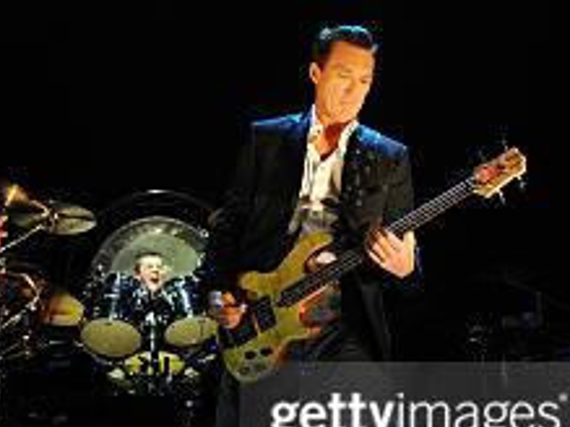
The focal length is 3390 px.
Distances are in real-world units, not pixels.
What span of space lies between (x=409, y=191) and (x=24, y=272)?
9.51 metres

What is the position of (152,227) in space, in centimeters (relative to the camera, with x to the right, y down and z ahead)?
(-88, 9, 2235)

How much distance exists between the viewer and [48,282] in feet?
69.6

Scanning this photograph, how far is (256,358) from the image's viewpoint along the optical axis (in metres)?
11.1

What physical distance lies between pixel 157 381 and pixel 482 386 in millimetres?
4085

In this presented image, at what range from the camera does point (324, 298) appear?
11.2 metres

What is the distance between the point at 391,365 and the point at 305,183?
0.67 metres

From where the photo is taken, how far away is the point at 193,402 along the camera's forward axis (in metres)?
21.4

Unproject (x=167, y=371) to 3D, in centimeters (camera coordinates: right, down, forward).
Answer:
(-73, 99, 2126)

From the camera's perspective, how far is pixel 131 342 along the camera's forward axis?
69.2ft

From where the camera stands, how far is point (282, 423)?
11.6 m

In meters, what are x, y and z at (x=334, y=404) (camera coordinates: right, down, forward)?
(0.17, 0.65, 11.50)

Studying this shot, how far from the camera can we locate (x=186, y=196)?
22.1 metres

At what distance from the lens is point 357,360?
11.1m

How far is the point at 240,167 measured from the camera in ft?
38.0
